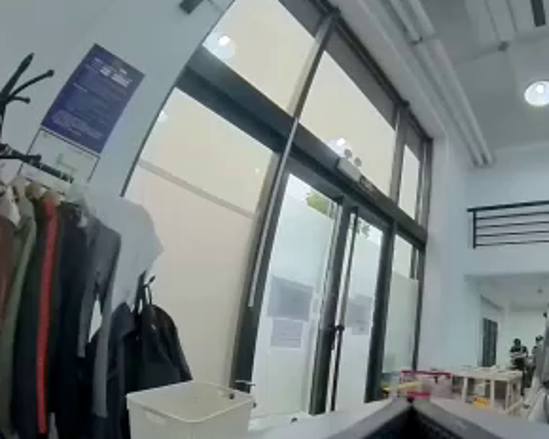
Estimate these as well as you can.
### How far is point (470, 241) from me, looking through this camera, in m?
around 4.15 m

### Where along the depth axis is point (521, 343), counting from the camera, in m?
around 3.74 m

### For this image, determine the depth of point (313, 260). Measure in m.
around 2.44 m

